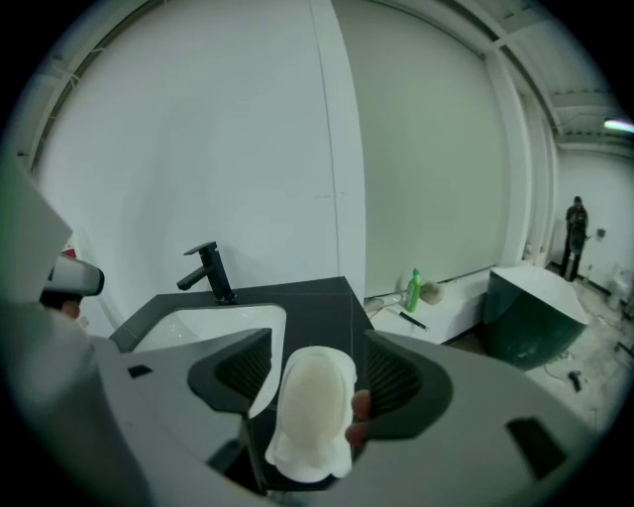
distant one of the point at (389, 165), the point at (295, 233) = point at (389, 165)
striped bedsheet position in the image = Not in frame
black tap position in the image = (208, 273)
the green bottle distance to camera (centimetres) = 64.8
